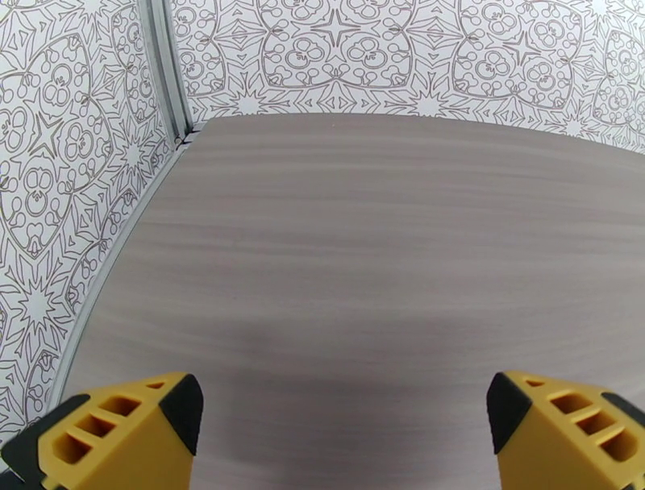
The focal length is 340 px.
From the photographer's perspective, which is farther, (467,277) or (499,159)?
(499,159)

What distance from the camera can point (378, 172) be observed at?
33.4 cm

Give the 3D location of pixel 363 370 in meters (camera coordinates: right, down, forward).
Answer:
(0.019, 0.077, 0.191)

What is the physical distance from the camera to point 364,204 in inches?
11.77

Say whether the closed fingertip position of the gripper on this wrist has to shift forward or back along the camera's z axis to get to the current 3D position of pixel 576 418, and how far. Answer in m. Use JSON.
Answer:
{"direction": "back", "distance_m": 0.036}

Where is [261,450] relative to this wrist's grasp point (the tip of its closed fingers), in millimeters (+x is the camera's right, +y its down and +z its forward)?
(-41, 66, 64)

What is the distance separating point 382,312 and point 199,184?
22.6 cm

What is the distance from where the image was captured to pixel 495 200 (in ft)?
1.00

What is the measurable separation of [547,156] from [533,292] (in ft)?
0.83

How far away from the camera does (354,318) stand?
0.711 ft

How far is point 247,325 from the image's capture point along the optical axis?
8.37 inches

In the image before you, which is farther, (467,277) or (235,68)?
(235,68)

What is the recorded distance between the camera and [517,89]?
0.37 m

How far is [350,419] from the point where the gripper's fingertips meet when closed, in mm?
93

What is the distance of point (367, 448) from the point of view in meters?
0.16

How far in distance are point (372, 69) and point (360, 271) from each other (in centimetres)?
27.6

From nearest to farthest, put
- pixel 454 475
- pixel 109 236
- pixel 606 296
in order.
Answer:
pixel 454 475 → pixel 606 296 → pixel 109 236

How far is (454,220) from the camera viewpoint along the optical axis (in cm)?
28.3

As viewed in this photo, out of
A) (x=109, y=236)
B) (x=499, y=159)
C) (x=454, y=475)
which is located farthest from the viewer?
(x=499, y=159)

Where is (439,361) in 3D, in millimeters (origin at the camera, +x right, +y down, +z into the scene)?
(66, 74, 192)

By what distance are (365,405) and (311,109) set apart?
370 mm

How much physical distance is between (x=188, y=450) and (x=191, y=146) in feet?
1.24

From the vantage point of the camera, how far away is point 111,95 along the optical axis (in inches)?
11.97

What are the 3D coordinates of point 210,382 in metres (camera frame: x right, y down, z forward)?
(-0.074, 0.086, 0.183)

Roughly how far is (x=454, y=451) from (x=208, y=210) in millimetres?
274

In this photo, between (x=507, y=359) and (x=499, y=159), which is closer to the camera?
(x=507, y=359)

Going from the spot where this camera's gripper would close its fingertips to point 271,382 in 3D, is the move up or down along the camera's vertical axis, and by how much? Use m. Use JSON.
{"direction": "down", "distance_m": 0.035}
